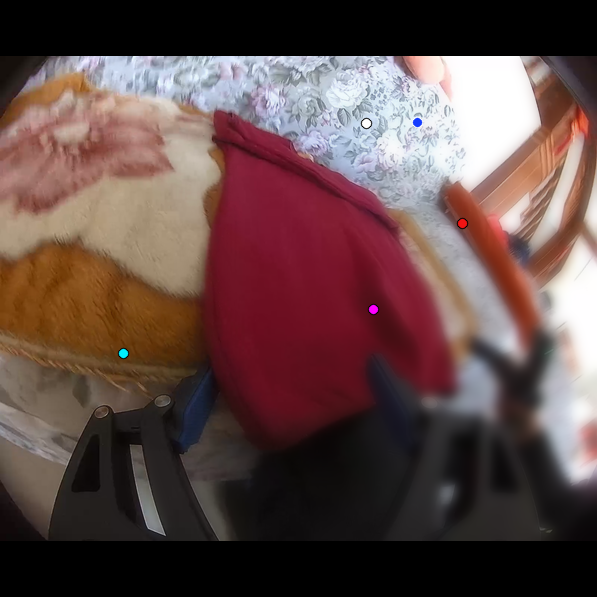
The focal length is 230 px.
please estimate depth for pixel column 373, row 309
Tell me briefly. 184 millimetres, roughly.
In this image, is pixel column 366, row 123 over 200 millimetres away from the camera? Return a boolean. true
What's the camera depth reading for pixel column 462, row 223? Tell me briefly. Maybe 594 millimetres.
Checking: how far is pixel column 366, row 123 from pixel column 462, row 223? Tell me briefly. They're about 453 millimetres apart.
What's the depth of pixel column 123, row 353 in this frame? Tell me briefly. Pixel column 123, row 353 sits about 80 millimetres away.
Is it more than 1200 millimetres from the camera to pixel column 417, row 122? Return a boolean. false
